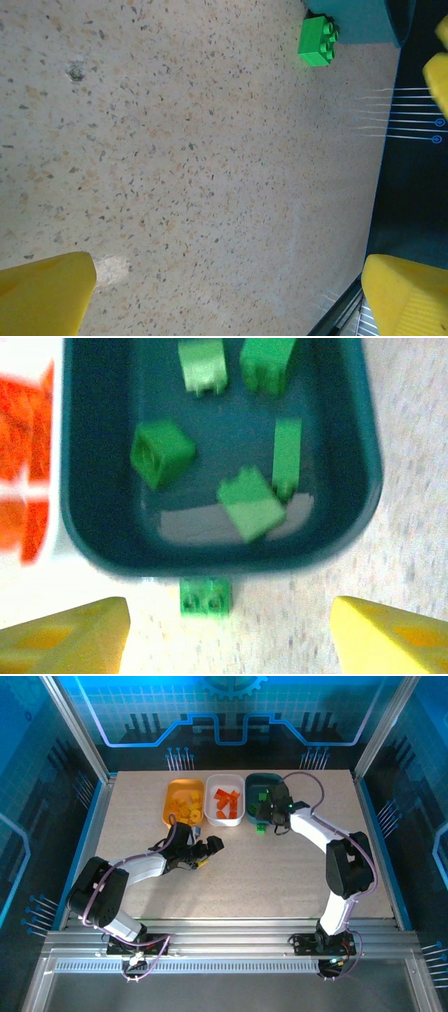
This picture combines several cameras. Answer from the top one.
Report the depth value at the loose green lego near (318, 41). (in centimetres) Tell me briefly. Along the camera's viewing axis, the loose green lego near (318, 41) is 23.4 centimetres out.
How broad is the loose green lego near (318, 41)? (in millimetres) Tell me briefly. Edge to edge, the loose green lego near (318, 41) spans 32 millimetres.
